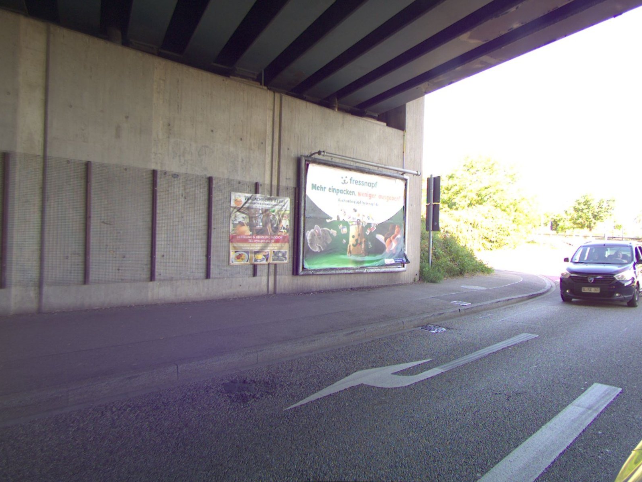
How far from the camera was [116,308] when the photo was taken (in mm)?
7007

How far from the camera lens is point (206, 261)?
8173 millimetres

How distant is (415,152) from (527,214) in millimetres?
47572

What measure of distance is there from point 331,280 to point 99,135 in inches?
229

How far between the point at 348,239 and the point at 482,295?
12.0ft

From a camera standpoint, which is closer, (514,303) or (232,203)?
(232,203)

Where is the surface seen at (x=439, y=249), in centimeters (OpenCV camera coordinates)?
(454, 30, 1508)

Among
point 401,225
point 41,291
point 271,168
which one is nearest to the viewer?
point 41,291

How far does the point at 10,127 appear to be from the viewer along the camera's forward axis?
20.6ft

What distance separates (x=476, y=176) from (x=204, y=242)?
5633 cm

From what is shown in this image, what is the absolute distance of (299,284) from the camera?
9.59 meters

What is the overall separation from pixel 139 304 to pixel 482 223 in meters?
46.5

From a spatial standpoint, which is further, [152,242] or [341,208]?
[341,208]

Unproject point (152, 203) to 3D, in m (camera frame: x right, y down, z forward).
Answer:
(-3.12, -0.68, 7.54)

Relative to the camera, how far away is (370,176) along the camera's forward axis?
35.4 ft

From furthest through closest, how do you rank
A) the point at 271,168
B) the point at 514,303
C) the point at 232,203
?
1. the point at 514,303
2. the point at 271,168
3. the point at 232,203

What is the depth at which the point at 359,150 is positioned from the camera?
10.7 meters

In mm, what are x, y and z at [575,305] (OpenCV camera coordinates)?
(6342, 1546, 9658)

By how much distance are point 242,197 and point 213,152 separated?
1.06 m

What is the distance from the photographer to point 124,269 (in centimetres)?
728

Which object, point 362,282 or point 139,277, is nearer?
point 139,277

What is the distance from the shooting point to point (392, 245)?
37.2 feet

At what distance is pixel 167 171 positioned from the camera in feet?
25.2
